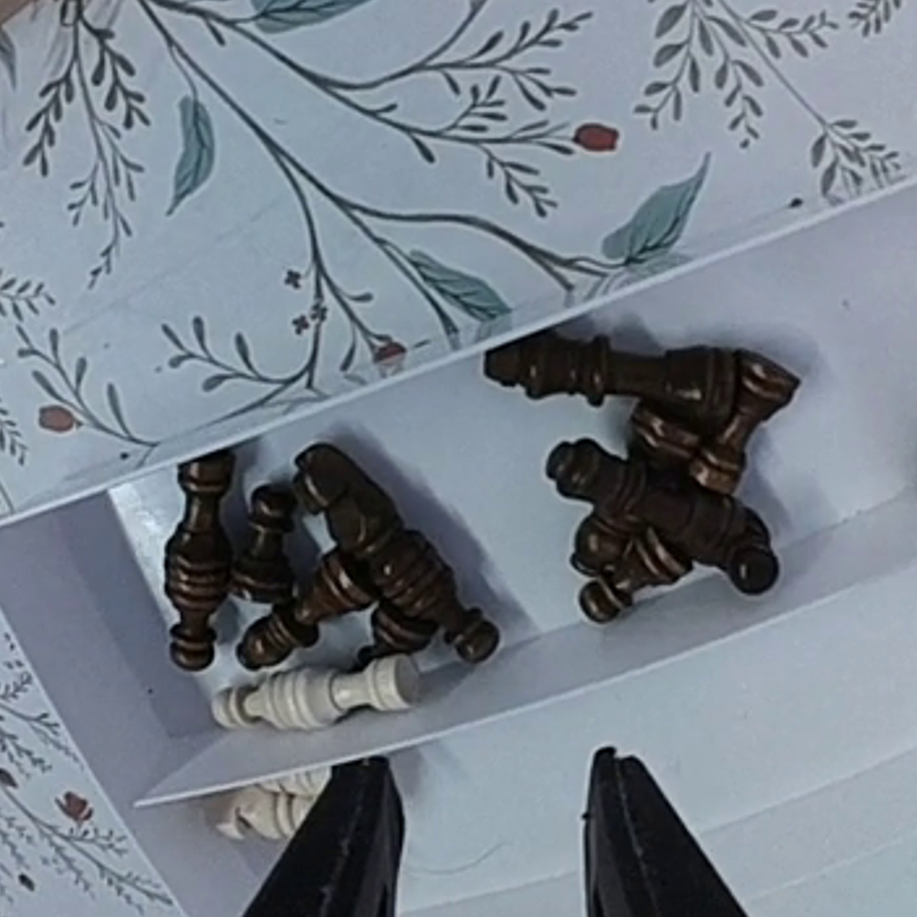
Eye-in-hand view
Left or right of the claw is the white tray seen at column 902, row 745? -> Right
would 4cm of forward travel leave the gripper short of the white tray seen at column 902, row 745 -> Yes
The pale cream chessman seen at column 299, row 698 — how far ahead of the fingertips along the approach axis? Measure in cm. Round it. -> 8cm
Determine if the pale cream chessman seen at column 299, row 698 is positioned left of the end effector. -> Yes
